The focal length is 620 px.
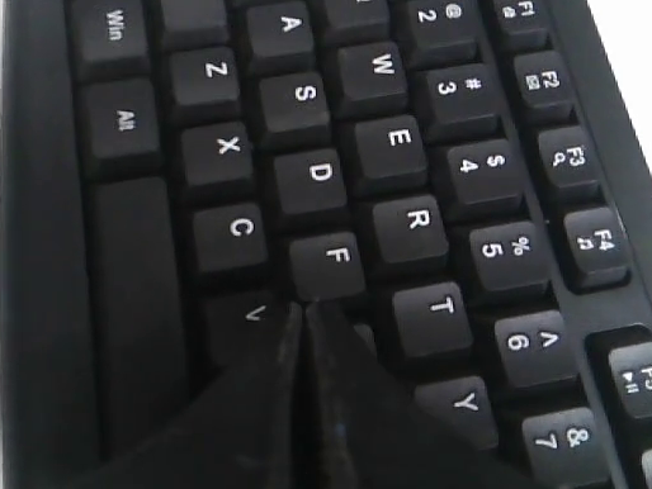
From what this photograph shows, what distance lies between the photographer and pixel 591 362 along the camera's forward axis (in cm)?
13.3

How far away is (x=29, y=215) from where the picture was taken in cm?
13.4

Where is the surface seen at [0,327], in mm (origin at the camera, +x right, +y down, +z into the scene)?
(-70, 18, 134)

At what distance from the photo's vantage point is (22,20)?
0.14 meters

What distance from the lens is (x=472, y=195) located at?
137 mm

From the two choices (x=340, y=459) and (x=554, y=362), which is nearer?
(x=340, y=459)

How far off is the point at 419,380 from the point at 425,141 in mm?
53

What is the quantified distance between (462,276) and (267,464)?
0.08 metres

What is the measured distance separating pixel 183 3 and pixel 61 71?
33mm

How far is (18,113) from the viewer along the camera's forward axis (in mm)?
140

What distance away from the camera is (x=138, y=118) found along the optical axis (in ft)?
0.45

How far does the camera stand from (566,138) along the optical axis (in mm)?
142

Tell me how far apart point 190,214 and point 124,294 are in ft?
0.07

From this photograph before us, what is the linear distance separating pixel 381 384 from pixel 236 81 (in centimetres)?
8.2

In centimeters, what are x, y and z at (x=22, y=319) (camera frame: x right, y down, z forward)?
(-6.3, 1.6, 13.0)

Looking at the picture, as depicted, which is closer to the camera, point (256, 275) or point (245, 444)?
point (245, 444)

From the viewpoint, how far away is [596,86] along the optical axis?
5.89 inches

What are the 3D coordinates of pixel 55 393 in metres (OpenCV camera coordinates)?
(-0.054, 0.030, 0.125)

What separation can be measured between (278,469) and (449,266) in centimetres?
8.1

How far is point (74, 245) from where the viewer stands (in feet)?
0.43

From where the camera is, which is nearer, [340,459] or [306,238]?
[340,459]
